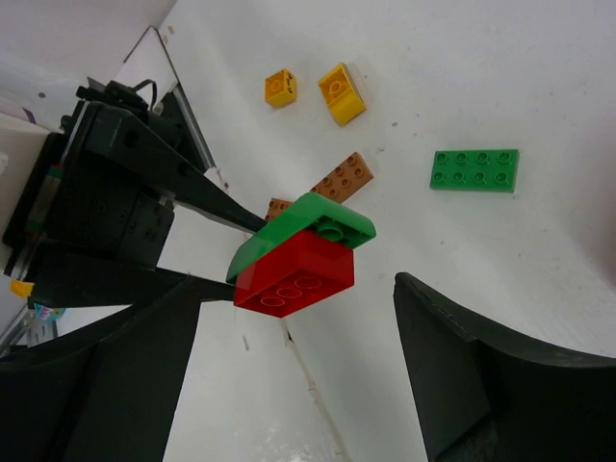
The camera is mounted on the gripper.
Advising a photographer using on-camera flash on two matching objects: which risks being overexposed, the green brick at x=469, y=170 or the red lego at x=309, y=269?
the red lego
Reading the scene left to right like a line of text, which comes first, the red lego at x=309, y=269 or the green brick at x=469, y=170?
the red lego
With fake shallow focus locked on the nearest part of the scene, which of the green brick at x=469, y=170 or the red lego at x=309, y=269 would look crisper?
the red lego
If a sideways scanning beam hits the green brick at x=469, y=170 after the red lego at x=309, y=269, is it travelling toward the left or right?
right
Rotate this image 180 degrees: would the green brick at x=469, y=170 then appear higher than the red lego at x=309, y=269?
no
